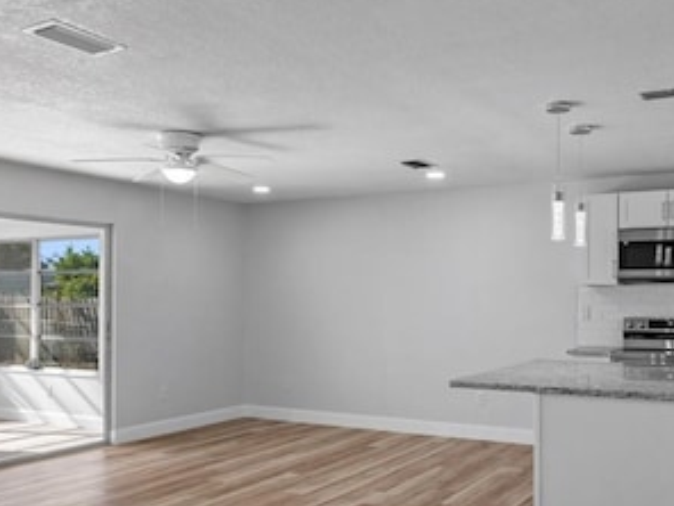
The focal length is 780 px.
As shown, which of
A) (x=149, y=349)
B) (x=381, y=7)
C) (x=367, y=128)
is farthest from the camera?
(x=149, y=349)

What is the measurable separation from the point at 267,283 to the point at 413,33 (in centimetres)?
572

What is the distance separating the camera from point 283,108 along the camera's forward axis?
14.5 ft

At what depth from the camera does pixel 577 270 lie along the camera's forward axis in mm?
6750

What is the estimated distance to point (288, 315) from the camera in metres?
8.49

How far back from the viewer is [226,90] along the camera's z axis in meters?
4.06

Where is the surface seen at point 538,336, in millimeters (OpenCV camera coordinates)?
(1853, 765, 7007)

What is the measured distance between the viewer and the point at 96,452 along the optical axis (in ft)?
22.4

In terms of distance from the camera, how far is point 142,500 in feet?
16.9

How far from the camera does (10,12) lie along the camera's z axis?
3.04 m

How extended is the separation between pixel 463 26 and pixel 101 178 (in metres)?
4.80

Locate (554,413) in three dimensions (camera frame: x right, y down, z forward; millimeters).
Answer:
(1034, 762, 3605)

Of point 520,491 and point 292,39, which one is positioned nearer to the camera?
point 292,39

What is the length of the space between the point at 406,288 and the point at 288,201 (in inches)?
66.4

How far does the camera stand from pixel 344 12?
9.68 ft

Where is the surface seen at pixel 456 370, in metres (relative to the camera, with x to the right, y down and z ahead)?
(1.17, 1.14, 7.46)

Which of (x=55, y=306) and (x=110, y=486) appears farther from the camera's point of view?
(x=55, y=306)

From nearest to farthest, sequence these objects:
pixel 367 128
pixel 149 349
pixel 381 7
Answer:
pixel 381 7, pixel 367 128, pixel 149 349

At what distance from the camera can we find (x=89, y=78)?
154 inches

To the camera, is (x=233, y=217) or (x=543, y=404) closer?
(x=543, y=404)

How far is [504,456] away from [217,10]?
470cm

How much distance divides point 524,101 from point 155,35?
1.98 meters

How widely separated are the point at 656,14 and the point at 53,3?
2214mm
